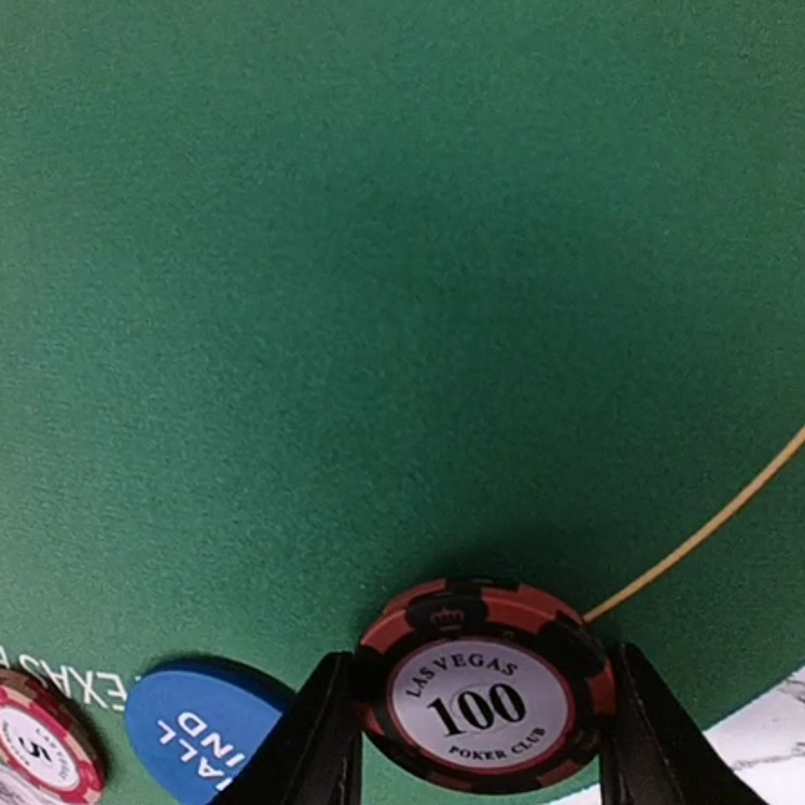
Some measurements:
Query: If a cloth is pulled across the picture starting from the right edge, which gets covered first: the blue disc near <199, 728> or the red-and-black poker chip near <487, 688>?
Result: The red-and-black poker chip.
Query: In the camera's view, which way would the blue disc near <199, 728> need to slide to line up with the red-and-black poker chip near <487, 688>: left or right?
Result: Right.
